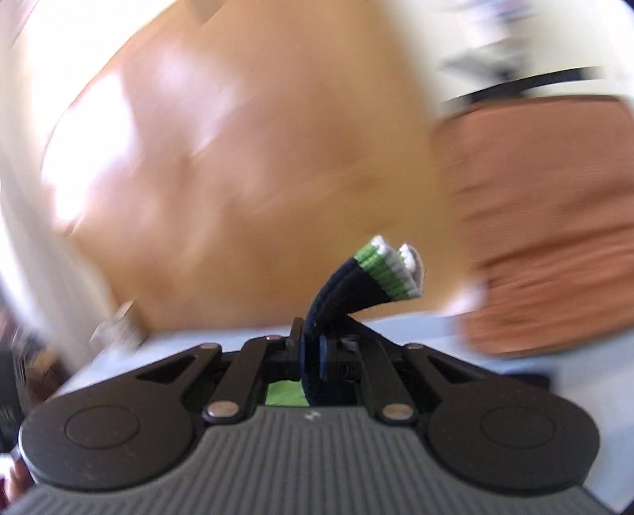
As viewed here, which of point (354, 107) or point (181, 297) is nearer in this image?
point (354, 107)

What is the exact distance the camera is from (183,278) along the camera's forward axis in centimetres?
44.4

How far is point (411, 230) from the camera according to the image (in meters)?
0.30

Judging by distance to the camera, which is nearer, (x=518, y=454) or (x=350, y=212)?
(x=518, y=454)

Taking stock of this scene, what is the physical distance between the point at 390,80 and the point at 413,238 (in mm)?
173

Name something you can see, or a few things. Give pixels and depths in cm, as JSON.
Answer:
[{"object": "brown cushion", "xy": [554, 221], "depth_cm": 24.8}]

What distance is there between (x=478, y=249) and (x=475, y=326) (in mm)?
85

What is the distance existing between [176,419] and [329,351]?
0.171ft

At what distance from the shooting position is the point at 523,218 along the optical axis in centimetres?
26.0

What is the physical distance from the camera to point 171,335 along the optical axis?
53.7 cm

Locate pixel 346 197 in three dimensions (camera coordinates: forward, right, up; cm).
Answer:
(31.5, 4.3, 6.2)

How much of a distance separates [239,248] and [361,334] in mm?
313

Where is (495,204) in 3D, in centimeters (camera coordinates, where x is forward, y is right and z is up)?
(26.5, 20.0, 5.4)

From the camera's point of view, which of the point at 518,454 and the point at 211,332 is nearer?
the point at 518,454

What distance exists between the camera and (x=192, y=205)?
0.39m

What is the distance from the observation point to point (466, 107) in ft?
0.85

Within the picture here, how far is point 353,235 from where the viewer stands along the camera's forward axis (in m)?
0.33

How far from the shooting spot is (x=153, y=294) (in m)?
0.49
